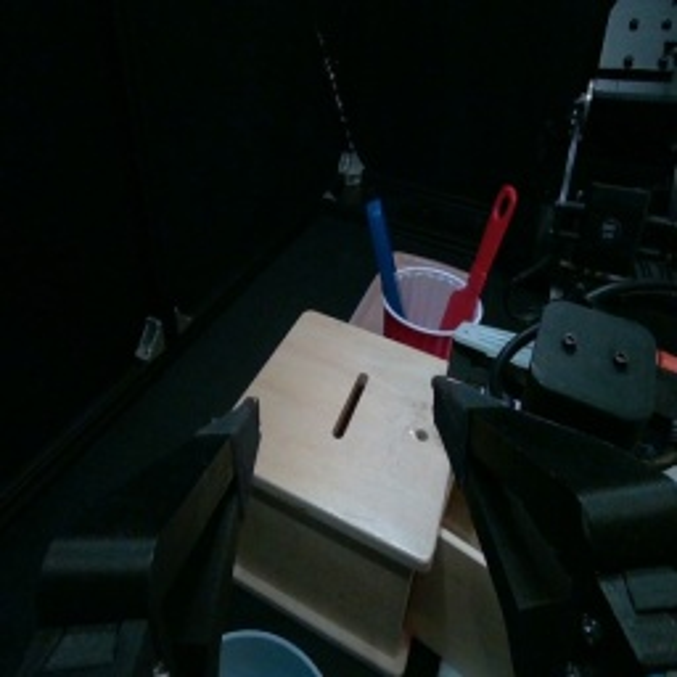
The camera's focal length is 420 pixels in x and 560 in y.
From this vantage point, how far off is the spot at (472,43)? I'd say 0.656 m.
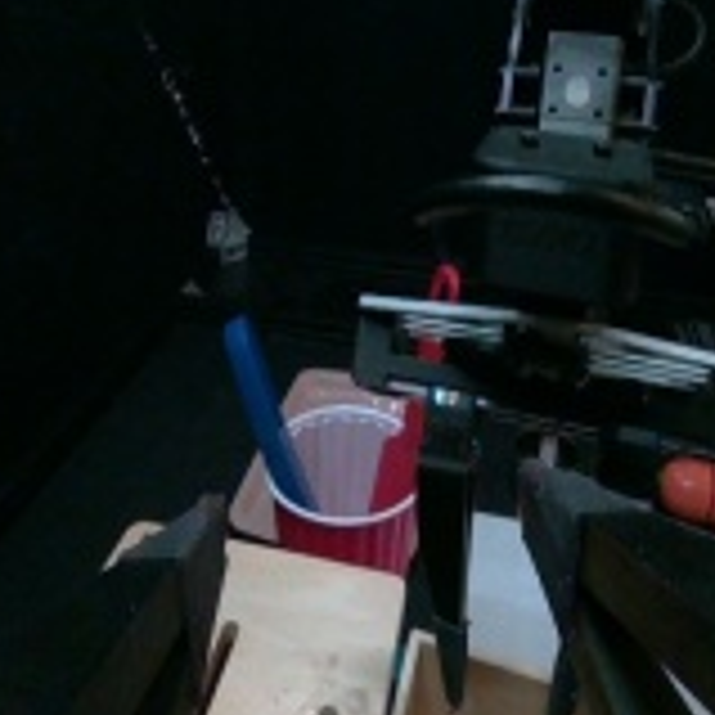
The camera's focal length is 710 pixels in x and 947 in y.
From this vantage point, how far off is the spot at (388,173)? I'd say 0.778 m.
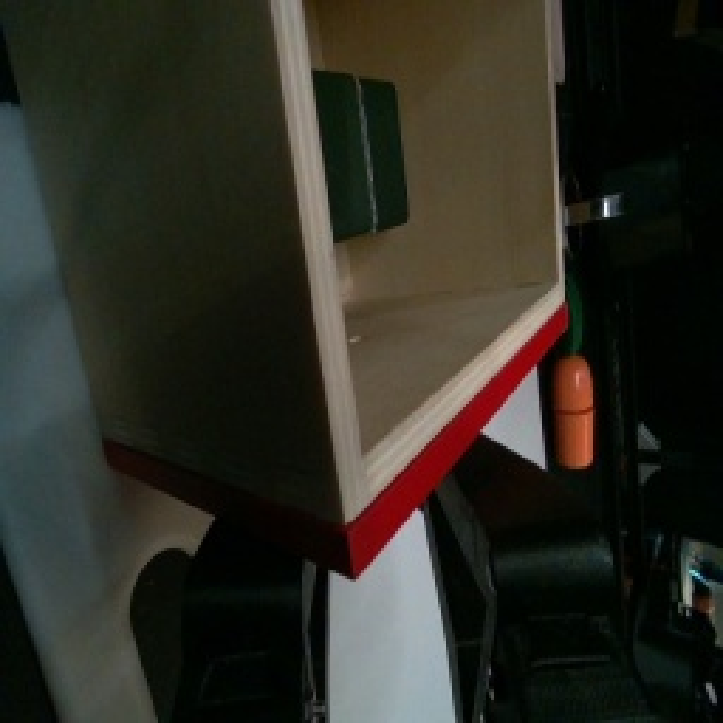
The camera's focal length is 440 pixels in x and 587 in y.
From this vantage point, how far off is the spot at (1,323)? I'd say 0.091 m.
